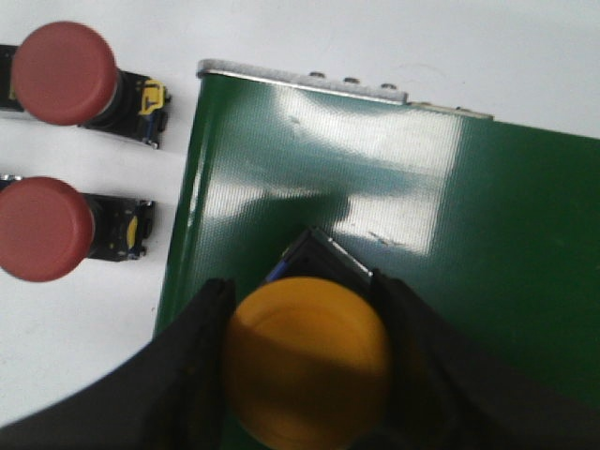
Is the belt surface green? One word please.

Yes

Which of the glossy green conveyor belt at [450, 234] and the point at [66, 131] is at the greater distance from the camera?

The point at [66, 131]

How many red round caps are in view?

There are two red round caps.

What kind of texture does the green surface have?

It's glossy with fine parallel ridges that show up in the reflections.

Which is closer to the camera if you compare the yellow push button at [307, 362] and the white table at [93, 337]?

The yellow push button

